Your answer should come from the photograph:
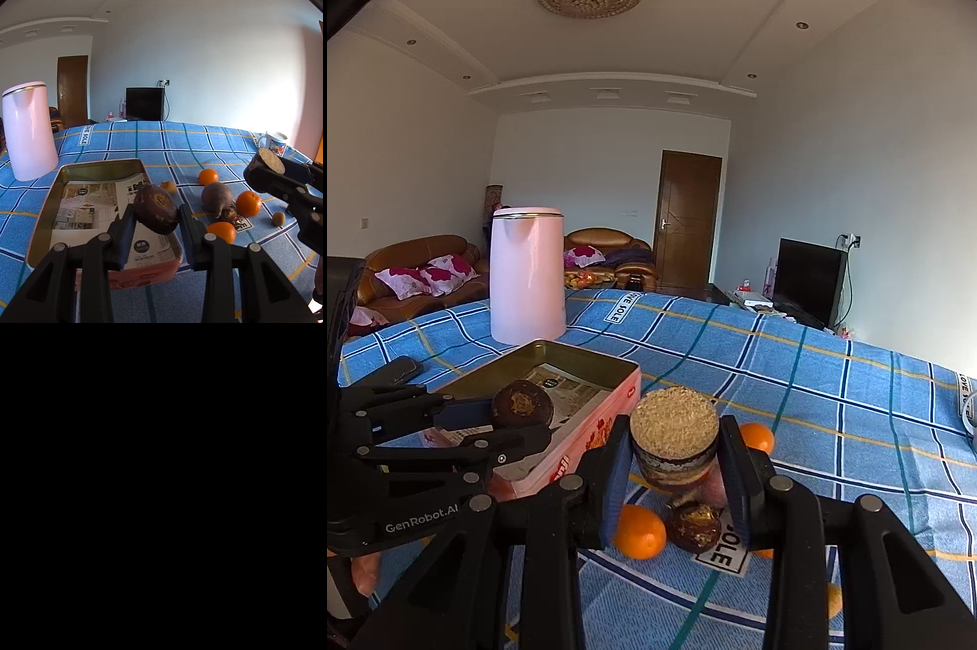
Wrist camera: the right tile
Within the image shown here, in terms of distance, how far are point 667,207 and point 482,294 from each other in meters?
2.897

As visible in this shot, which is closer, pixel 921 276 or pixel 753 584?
pixel 753 584

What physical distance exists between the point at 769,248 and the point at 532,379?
2.744 meters

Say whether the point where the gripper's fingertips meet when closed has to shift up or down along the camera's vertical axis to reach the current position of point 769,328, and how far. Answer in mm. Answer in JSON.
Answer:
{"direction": "up", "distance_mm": 40}

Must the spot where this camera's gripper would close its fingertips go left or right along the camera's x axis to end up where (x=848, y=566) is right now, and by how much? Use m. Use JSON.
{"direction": "right", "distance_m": 0.035}

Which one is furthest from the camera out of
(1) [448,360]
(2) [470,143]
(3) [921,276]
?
(2) [470,143]

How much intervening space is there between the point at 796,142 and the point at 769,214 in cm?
79.4

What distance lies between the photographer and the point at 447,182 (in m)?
2.892

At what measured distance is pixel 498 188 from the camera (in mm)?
3833

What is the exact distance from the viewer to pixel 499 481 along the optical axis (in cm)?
15.9

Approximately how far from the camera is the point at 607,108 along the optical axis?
3.669 meters

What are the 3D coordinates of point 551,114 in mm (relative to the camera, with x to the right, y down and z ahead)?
(-1544, -3141, 3618)

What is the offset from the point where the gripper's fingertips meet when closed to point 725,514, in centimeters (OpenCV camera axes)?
(4.4, 9.6, 6.6)

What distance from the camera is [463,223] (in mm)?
3427

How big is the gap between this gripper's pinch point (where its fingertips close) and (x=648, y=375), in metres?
0.268

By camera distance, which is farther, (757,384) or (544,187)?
(544,187)

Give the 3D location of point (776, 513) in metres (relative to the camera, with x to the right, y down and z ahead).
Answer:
(0.030, 0.046, 0.061)

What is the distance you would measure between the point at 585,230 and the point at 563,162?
1.135 metres

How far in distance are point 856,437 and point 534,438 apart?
327 millimetres

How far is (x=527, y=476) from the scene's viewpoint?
6.44 inches

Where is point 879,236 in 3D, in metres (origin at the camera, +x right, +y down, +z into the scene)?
(1.180, -0.498, 1.248)

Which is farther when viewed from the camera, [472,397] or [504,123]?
[504,123]

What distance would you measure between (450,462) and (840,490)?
0.934 ft

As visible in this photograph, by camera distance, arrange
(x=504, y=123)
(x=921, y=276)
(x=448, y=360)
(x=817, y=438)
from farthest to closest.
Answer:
(x=504, y=123) > (x=921, y=276) > (x=448, y=360) > (x=817, y=438)

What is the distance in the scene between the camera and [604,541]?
2.34 inches

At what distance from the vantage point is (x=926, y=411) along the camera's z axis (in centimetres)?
29.4

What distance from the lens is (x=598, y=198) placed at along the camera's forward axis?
4.091 m
